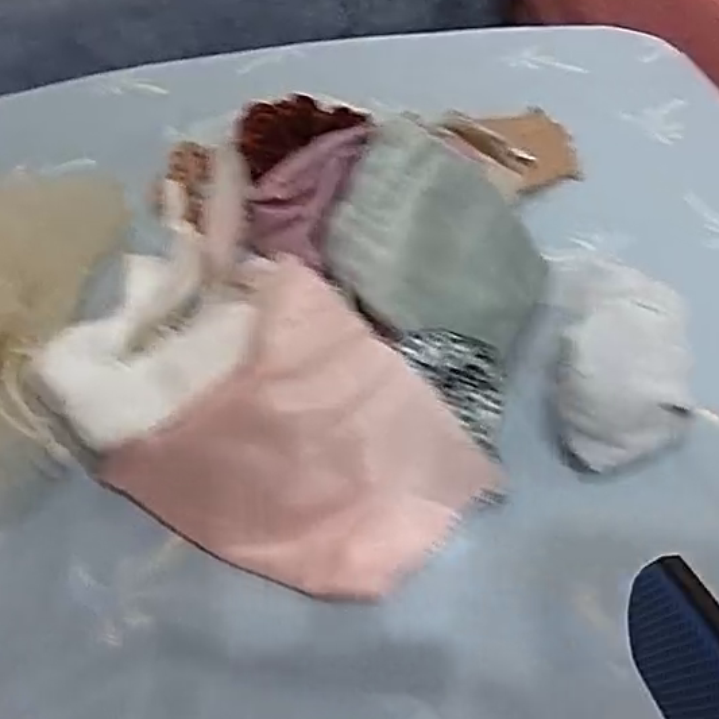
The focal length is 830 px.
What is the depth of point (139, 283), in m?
0.291
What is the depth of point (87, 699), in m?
0.240
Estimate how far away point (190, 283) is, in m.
0.284
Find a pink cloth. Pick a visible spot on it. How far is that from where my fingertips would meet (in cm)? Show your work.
Where the fingertips would meet: pixel (289, 546), depth: about 13.1 cm
Pink cloth: pixel (321, 468), depth: about 25.9 cm
Ahead = object depth - fingertip depth = 25.9 - 13.1 = 12.8 cm
Right of the fingertips: about 1.0 cm
Down from the fingertips: about 0.9 cm
Straight-line distance = sqrt(ahead^2 + right^2 + down^2) = sqrt(12.8^2 + 1.0^2 + 0.9^2) = 12.9 cm
